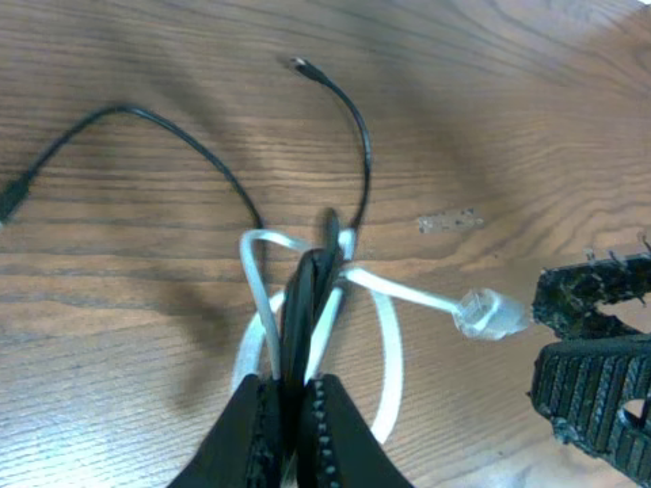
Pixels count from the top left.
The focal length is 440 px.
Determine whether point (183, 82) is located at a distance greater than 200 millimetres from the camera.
Yes.
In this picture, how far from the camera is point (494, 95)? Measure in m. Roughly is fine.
0.46 metres.
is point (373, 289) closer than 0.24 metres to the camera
No.
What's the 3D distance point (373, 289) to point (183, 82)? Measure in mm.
199 millimetres.
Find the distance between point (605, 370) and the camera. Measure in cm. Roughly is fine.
8 centimetres.
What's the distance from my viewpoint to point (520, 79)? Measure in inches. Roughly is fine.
19 inches.
